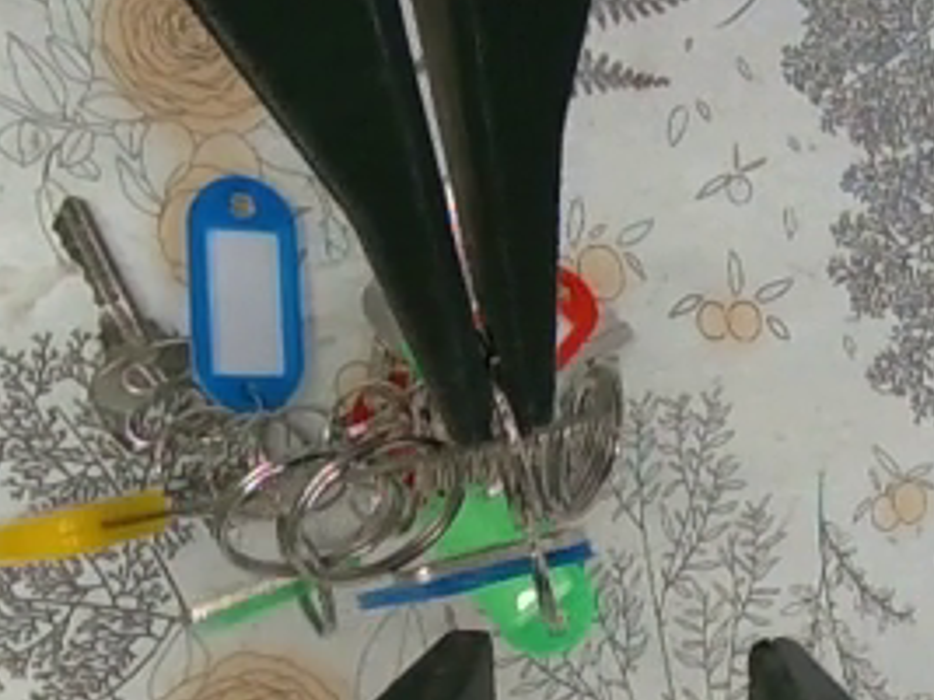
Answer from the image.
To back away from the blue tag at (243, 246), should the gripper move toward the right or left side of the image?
Right.
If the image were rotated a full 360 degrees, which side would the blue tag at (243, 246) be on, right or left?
Left.
